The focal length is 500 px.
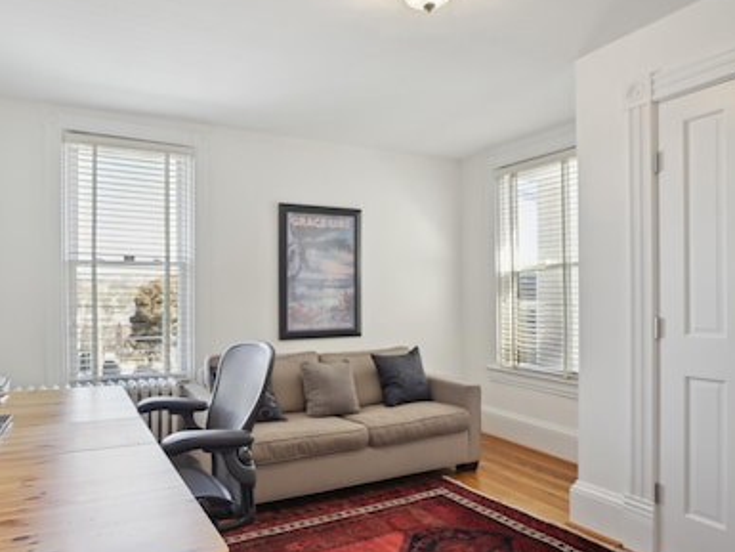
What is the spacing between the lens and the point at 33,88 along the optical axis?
2.88 m

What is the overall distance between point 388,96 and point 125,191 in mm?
1909

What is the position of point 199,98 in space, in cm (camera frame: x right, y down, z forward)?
(-110, -114, 318)

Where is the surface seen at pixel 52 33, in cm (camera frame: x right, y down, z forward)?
(-155, -118, 233)

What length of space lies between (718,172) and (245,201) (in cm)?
280

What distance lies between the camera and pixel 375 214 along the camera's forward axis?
14.5 ft

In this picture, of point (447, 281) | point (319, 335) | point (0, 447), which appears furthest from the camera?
point (447, 281)

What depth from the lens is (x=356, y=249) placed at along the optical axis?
4.27 meters

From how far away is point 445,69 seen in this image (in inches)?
119

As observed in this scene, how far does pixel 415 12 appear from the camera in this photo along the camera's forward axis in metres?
2.42

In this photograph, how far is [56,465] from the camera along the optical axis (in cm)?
118

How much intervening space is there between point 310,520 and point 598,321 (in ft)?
6.01

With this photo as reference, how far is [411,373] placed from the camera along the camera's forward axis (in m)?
3.72

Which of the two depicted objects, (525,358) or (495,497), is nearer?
(495,497)

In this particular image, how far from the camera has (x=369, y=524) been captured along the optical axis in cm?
260

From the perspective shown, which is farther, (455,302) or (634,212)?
(455,302)

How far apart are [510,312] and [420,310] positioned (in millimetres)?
758

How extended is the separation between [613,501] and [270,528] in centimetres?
172

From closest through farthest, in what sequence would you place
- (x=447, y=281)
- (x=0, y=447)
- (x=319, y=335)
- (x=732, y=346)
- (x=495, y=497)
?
1. (x=0, y=447)
2. (x=732, y=346)
3. (x=495, y=497)
4. (x=319, y=335)
5. (x=447, y=281)

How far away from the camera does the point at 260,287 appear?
3806 millimetres

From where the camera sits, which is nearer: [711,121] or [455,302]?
[711,121]

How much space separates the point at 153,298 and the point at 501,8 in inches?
107

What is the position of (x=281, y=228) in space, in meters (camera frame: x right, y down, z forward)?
(-0.70, -0.37, 3.90)
